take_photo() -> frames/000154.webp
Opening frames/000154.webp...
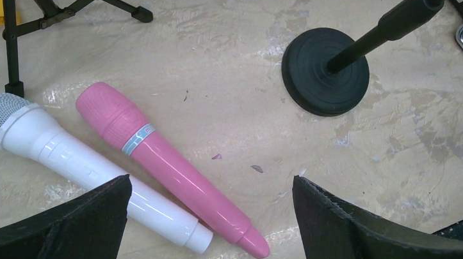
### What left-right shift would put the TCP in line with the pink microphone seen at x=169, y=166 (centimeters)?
Left: 4.5 centimetres.

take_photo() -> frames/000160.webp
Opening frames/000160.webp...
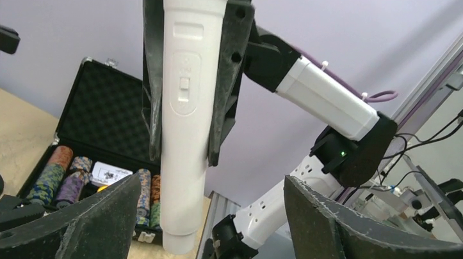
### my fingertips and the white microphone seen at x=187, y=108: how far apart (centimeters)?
Around 4.6 centimetres.

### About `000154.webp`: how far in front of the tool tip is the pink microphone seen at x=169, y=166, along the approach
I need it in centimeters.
Around 7.0 centimetres.

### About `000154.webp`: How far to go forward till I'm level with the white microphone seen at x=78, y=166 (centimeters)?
Around 6.0 centimetres.

